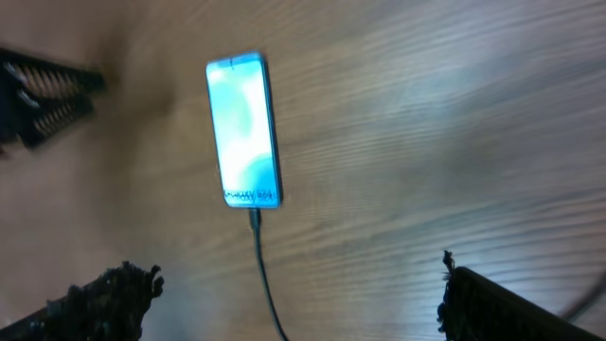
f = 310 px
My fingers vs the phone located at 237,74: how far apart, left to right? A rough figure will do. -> left: 3in
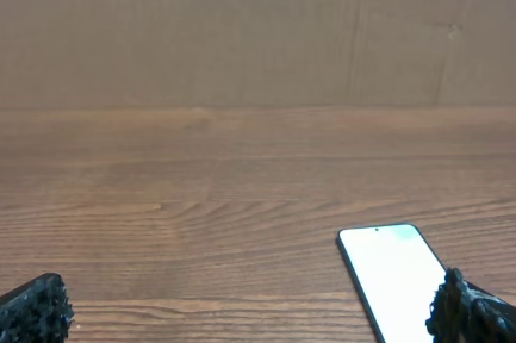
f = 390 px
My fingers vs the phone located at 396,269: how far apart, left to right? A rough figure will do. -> right: 4in
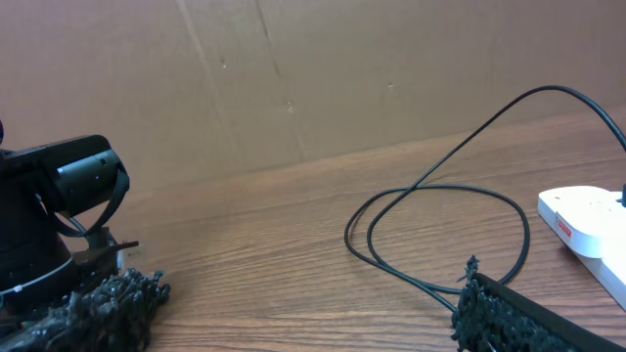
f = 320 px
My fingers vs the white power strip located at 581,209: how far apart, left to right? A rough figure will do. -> right: 10in
